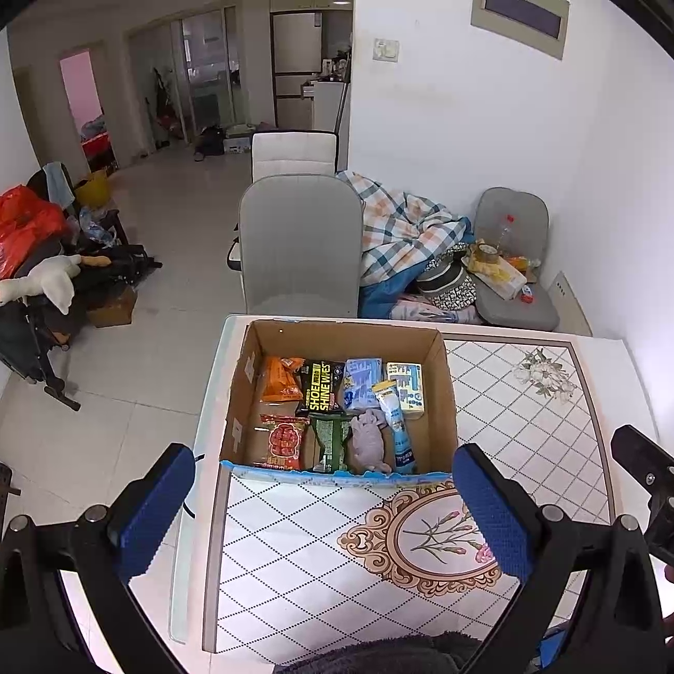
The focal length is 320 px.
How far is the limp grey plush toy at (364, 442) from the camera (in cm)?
51.6
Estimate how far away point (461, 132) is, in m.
0.91
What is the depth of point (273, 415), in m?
0.55
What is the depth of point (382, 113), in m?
0.91
